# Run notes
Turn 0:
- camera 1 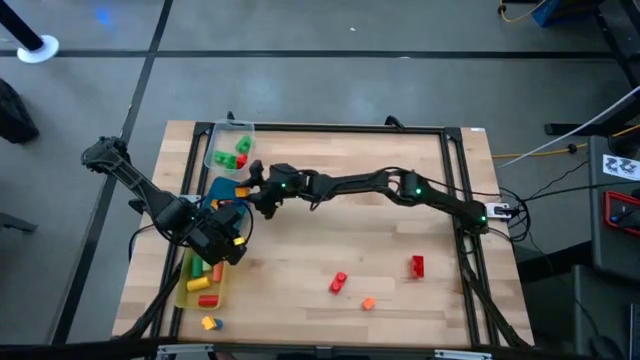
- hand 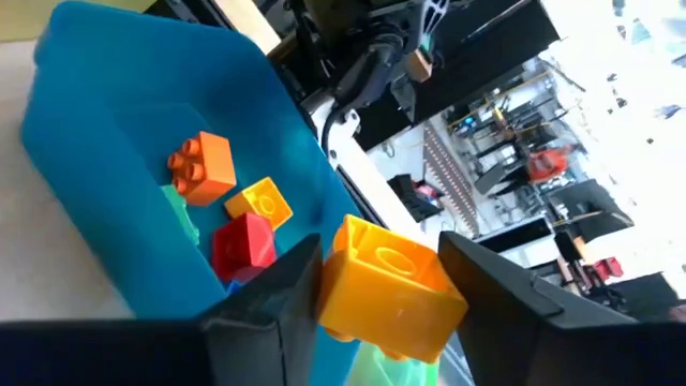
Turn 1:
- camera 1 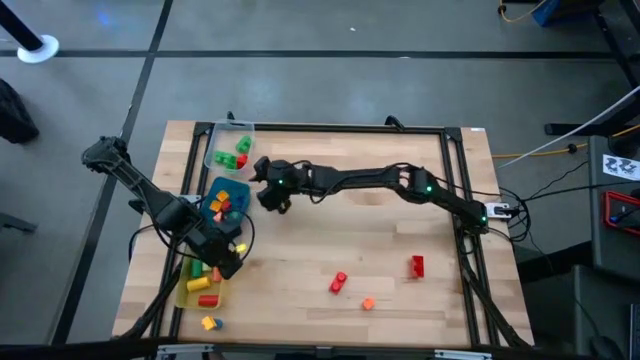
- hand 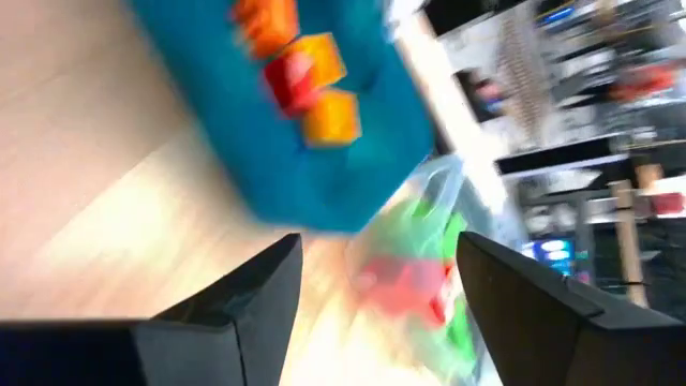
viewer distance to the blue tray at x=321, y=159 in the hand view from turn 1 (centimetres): 25
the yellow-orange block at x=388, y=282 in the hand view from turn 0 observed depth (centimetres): 8
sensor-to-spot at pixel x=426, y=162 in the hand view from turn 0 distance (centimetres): 383
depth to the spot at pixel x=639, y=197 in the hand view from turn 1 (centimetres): 320
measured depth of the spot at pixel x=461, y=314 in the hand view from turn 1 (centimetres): 29
